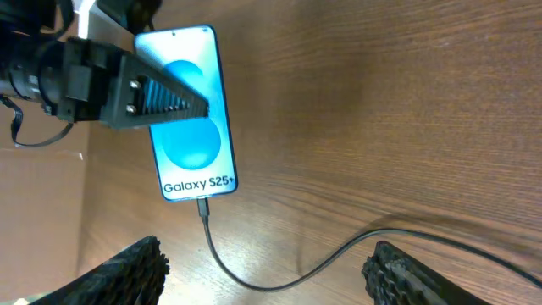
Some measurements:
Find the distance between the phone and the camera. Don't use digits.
Twenty-six centimetres.
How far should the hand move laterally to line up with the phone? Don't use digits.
Left: seven centimetres.
